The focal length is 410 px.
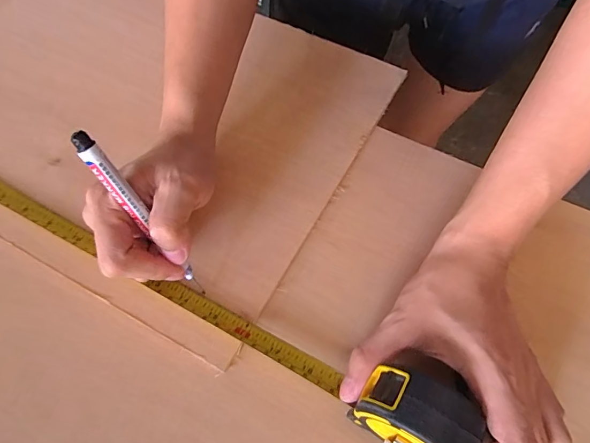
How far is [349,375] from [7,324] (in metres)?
0.247

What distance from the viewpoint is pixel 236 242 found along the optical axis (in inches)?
12.36

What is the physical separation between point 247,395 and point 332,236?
0.443 ft

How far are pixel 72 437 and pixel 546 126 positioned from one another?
1.159 feet

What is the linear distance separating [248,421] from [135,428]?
0.074 m

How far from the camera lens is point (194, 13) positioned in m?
0.316

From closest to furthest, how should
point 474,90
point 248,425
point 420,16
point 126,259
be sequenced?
point 126,259
point 248,425
point 420,16
point 474,90

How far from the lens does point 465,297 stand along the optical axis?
243 mm

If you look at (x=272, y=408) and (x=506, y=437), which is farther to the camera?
(x=272, y=408)

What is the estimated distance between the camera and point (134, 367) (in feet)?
0.883

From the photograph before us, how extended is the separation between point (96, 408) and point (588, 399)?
0.327 m

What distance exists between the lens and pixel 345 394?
251 millimetres

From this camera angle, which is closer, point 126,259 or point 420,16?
point 126,259

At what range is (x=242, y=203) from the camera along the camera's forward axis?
1.085 ft

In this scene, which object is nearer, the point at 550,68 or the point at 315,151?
the point at 550,68

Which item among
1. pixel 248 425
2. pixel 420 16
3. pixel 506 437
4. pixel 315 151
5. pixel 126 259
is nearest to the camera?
pixel 506 437

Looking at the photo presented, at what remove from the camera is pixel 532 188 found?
0.255m

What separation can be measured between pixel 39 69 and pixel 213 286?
0.288 m

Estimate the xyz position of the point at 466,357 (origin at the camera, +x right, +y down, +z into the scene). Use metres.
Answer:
(0.095, 0.077, 0.225)

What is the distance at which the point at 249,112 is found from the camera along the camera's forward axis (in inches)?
14.80

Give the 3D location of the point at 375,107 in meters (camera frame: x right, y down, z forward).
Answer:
(0.072, -0.101, 0.384)

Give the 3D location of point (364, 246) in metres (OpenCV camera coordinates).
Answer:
(0.054, 0.021, 0.322)

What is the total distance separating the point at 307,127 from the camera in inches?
14.58
